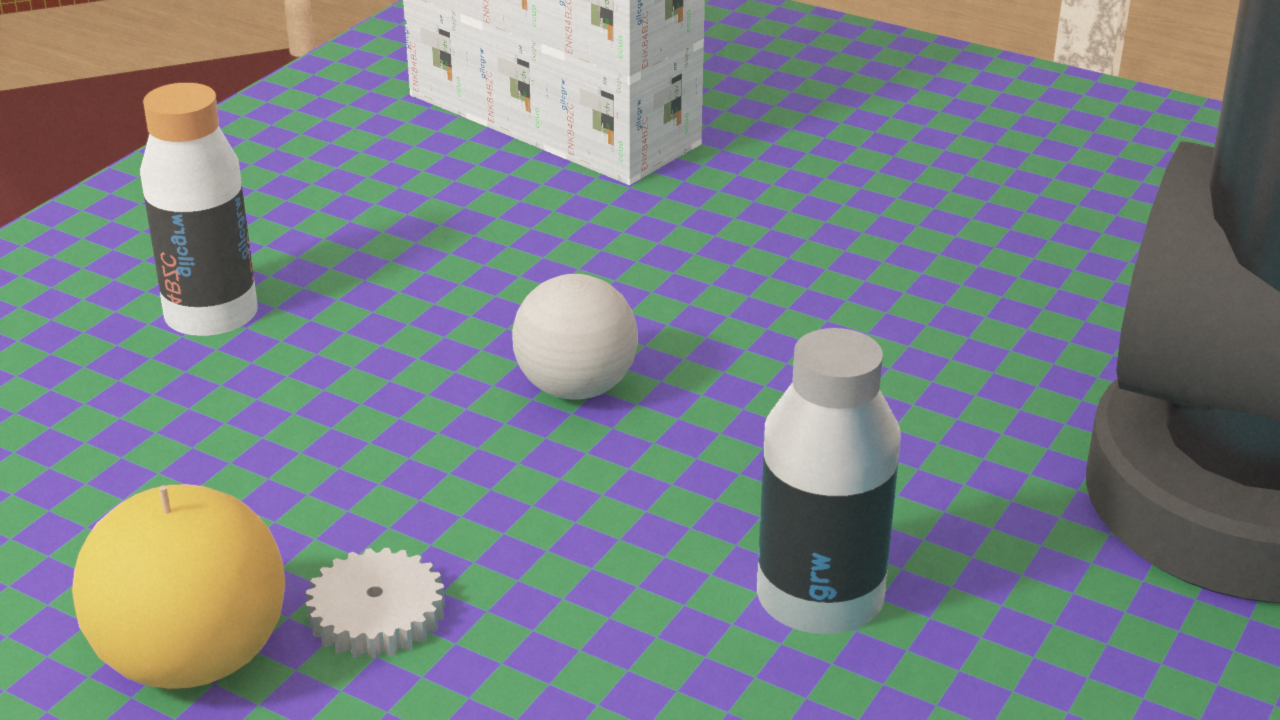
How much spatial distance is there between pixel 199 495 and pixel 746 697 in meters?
0.201

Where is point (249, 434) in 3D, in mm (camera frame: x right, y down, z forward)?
(-162, 31, 782)

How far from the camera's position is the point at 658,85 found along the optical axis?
0.946 metres

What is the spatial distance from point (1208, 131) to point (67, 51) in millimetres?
2546

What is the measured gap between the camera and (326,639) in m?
0.675

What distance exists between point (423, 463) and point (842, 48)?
17.67 inches

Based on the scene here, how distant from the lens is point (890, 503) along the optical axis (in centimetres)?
66.4

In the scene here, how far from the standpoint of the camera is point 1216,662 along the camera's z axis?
2.202 feet

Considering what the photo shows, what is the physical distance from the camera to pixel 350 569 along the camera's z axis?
697mm

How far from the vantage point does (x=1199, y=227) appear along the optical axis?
26.02 inches

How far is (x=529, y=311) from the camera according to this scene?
78.0 cm

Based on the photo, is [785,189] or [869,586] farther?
[785,189]

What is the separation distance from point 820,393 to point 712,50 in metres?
0.497

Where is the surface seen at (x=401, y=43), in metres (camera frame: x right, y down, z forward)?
(-0.139, -0.185, 1.101)

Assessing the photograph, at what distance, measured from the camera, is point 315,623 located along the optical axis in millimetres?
677

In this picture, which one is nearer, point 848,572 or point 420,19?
point 848,572

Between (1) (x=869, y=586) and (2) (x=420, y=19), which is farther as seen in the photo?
(2) (x=420, y=19)
